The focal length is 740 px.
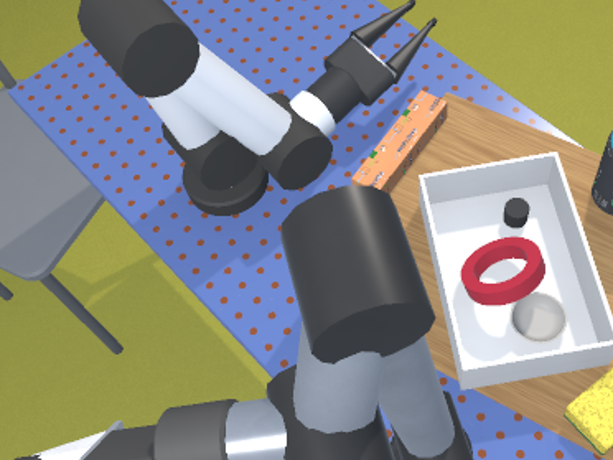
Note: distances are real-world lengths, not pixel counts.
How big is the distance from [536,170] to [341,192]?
688mm

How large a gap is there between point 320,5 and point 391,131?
0.347 m

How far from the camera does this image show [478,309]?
1.015 metres

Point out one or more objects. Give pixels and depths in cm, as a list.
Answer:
- bowl (538, 317): 99.1 cm

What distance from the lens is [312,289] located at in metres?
0.442

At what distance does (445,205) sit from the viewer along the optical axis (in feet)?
3.643

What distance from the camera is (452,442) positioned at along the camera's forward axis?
0.801 m

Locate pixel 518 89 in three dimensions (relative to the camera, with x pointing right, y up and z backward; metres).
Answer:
(0.647, 0.428, -2.261)

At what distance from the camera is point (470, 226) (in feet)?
3.560

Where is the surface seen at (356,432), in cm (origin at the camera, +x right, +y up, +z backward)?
(3.4, -13.9, -50.3)

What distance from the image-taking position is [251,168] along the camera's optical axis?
3.660 feet

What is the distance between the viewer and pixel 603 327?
3.046 feet

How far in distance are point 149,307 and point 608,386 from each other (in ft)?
4.632

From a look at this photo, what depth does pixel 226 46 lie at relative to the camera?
4.424 feet

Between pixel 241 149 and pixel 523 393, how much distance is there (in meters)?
0.513

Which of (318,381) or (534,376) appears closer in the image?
(318,381)
